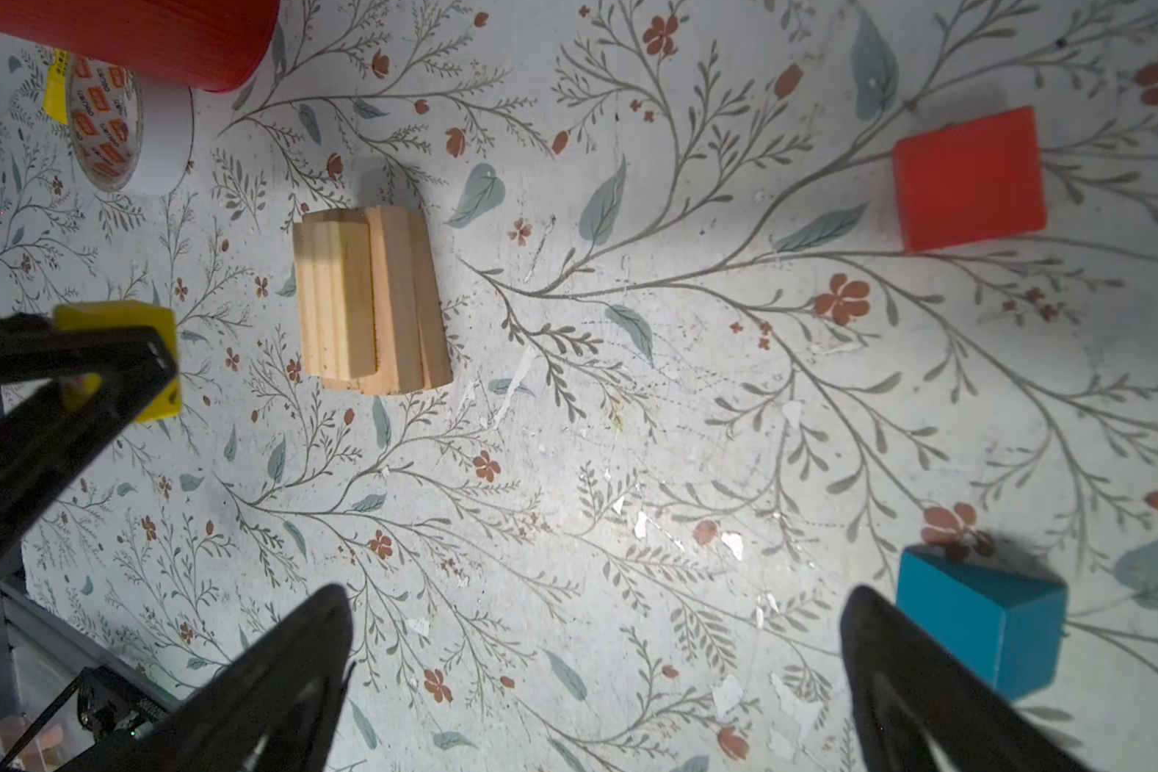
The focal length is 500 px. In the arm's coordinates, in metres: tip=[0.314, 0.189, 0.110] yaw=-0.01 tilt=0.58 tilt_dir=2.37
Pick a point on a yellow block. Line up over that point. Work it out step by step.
Yellow block: at (81, 315)
Going straight down, the gripper lands at: (708, 453)
Gap right in the picture ≈ -0.150 m
Gap up in the picture ≈ 0.052 m
Picture right, in the arm's axes = (cos(yaw), sin(yaw)) = (cos(-0.01), sin(-0.01)) = (1.000, -0.010)
Picture up, in the arm's axes = (-sin(yaw), cos(yaw)) = (0.010, 1.000)
Move = gap right × picture right + gap up × picture up = -0.150 × (1.000, -0.010) + 0.052 × (0.010, 1.000) = (-0.149, 0.053) m
New position = tip + move = (0.314, 0.189) + (-0.149, 0.053) = (0.165, 0.242) m
Distance to move = √((-0.149)² + 0.053²) = 0.158 m
Already lined up (within 0.02 m)? 0.158 ≥ 0.02, so no
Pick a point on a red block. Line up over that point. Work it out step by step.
Red block: at (968, 171)
Going straight down, the gripper lands at: (708, 453)
Gap right in the picture ≈ 0.072 m
Gap up in the picture ≈ 0.087 m
Picture right, in the arm's axes = (cos(yaw), sin(yaw)) = (cos(-0.01), sin(-0.01)) = (1.000, -0.010)
Picture up, in the arm's axes = (-sin(yaw), cos(yaw)) = (0.010, 1.000)
Move = gap right × picture right + gap up × picture up = 0.072 × (1.000, -0.010) + 0.087 × (0.010, 1.000) = (0.073, 0.086) m
New position = tip + move = (0.314, 0.189) + (0.073, 0.086) = (0.387, 0.275) m
Distance to move = √(0.073² + 0.086²) = 0.113 m
Already lined up (within 0.02 m)? 0.113 ≥ 0.02, so no
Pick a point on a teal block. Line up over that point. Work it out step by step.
Teal block: at (992, 615)
Going straight down, the gripper lands at: (708, 453)
Gap right in the picture ≈ 0.083 m
Gap up in the picture ≈ -0.027 m
Picture right, in the arm's axes = (cos(yaw), sin(yaw)) = (cos(-0.01), sin(-0.01)) = (1.000, -0.010)
Picture up, in the arm's axes = (-sin(yaw), cos(yaw)) = (0.010, 1.000)
Move = gap right × picture right + gap up × picture up = 0.083 × (1.000, -0.010) + (-0.027) × (0.010, 1.000) = (0.083, -0.028) m
New position = tip + move = (0.314, 0.189) + (0.083, -0.028) = (0.397, 0.161) m
Distance to move = √(0.083² + (-0.028)²) = 0.088 m
Already lined up (within 0.02 m)? 0.088 ≥ 0.02, so no
